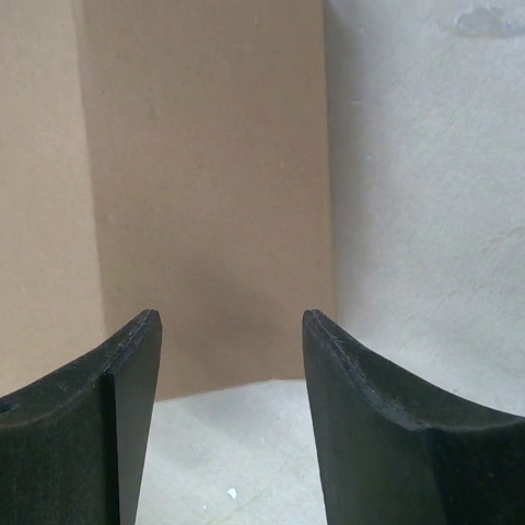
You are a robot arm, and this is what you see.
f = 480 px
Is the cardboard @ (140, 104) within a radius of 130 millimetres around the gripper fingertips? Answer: yes
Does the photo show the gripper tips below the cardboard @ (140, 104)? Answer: yes
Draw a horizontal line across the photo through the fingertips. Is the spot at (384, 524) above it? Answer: no
